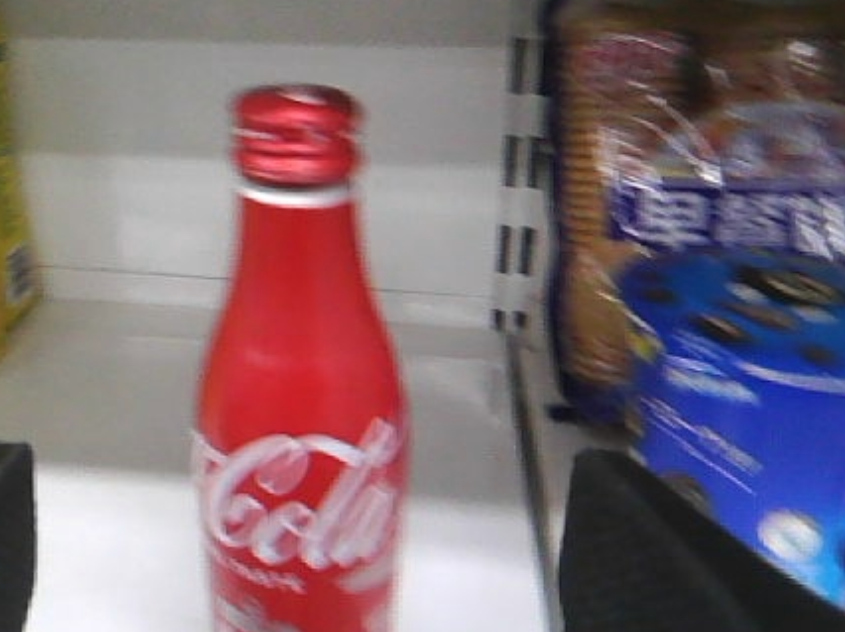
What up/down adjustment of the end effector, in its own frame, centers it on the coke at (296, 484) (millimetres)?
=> 54 millimetres down
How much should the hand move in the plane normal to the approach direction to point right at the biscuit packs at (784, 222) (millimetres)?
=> 200 millimetres to the right; 59 millimetres down
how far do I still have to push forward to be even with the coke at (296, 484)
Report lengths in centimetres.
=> approx. 8.7 centimetres
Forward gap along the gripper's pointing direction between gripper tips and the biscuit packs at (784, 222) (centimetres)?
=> approx. 28.4 centimetres
